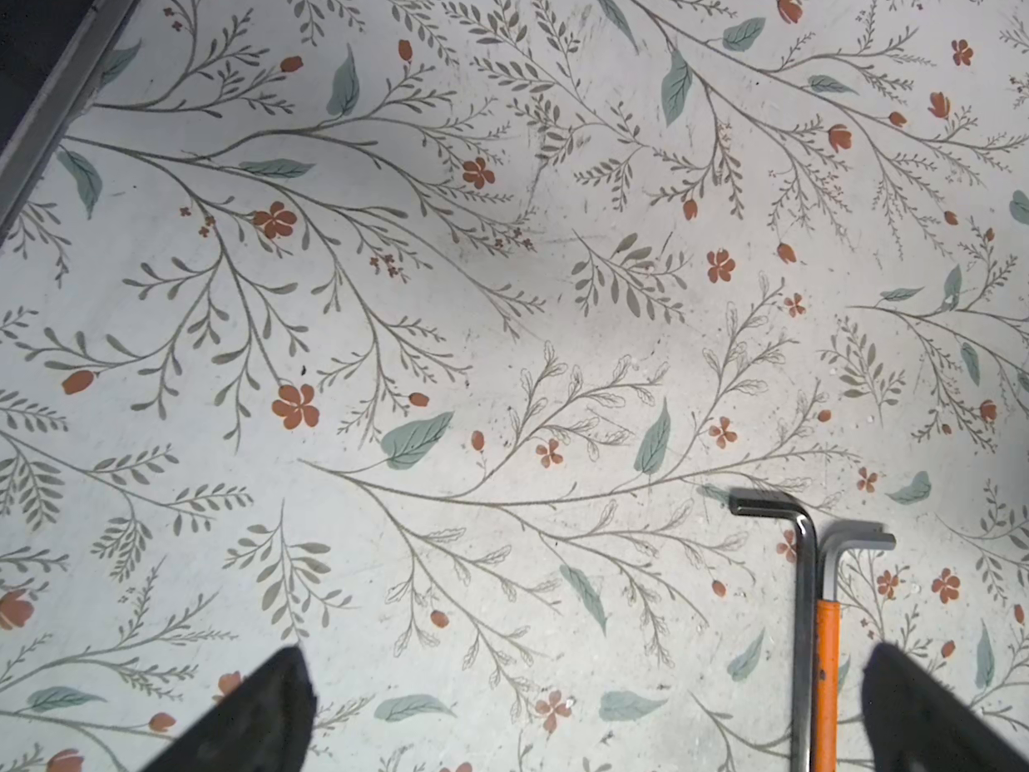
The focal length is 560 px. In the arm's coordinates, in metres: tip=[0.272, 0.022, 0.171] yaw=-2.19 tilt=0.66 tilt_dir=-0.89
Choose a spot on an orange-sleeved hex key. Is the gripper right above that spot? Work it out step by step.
Orange-sleeved hex key: at (813, 688)
Going straight down, the gripper lands at: (506, 546)
Gap right in the picture ≈ 0.147 m
Gap up in the picture ≈ -0.066 m
Picture right, in the arm's axes = (cos(yaw), sin(yaw)) = (cos(-2.19), sin(-2.19)) = (-0.580, -0.814)
Picture up, in the arm's axes = (-sin(yaw), cos(yaw)) = (0.814, -0.580)
Move = gap right · picture right + gap up · picture up = 0.147 · (-0.580, -0.814) + (-0.066) · (0.814, -0.580) = (-0.139, -0.081) m
New position = tip + move = (0.272, 0.022) + (-0.139, -0.081) = (0.133, -0.059) m
Length of the move = √((-0.139)² + (-0.081)²) = 0.161 m
Lined up (within 0.02 m)? 0.161 ≥ 0.02, so no
